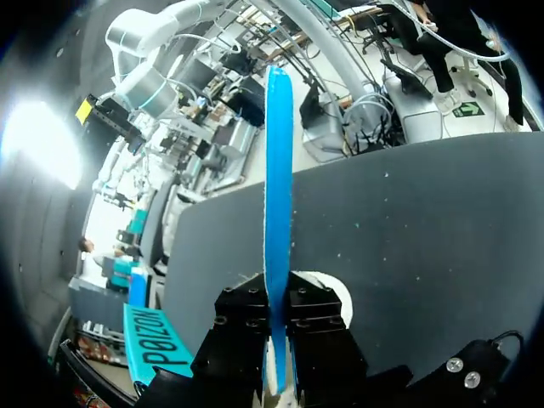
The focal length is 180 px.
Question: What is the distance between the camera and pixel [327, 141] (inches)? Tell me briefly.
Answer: Somewhere near 35.2 inches.

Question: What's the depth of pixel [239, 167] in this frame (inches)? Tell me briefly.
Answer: Roughly 72.9 inches.

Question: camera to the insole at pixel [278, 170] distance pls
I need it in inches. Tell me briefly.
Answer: I'd estimate 2.7 inches.

